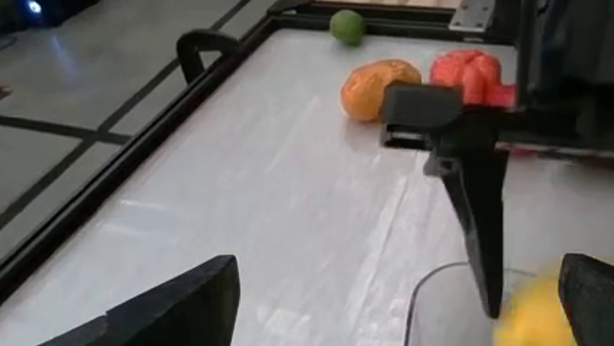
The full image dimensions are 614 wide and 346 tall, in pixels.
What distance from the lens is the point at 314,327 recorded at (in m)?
0.36

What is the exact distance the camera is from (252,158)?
20.73 inches

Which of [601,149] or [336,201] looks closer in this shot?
[601,149]

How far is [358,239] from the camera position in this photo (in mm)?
415

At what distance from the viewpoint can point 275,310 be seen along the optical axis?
374 millimetres

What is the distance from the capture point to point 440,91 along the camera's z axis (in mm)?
174

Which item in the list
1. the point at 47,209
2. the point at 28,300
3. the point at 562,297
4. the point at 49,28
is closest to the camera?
the point at 562,297

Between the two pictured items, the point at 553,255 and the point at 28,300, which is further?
the point at 28,300

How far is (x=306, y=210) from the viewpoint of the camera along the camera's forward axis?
453mm

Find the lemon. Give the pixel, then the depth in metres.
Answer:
[539,335], 0.182 metres

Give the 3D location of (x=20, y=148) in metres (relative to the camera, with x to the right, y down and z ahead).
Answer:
(-1.304, -0.108, 2.297)

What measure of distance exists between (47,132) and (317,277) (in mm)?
2341

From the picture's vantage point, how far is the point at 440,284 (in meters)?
0.25

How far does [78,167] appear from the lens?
211.4cm

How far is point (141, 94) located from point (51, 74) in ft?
2.30

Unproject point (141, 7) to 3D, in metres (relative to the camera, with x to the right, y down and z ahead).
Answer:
(-1.136, -1.138, 3.438)

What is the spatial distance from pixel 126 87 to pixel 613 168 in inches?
99.48

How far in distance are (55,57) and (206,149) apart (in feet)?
9.55
